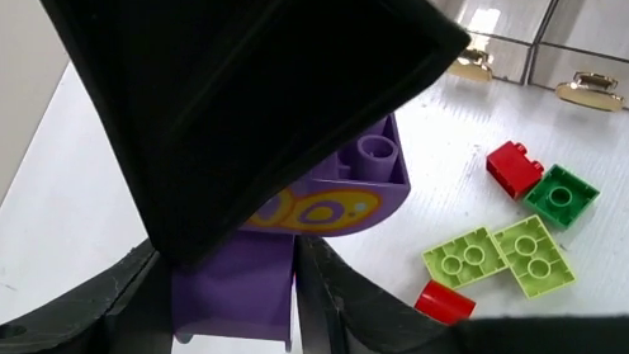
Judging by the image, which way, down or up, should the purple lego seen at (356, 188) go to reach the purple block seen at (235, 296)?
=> Down.
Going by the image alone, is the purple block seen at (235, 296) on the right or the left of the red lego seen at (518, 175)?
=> Left.
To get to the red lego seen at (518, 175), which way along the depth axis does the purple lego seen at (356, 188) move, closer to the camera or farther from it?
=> Farther.
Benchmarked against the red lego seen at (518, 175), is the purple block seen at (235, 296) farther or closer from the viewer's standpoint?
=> Closer.
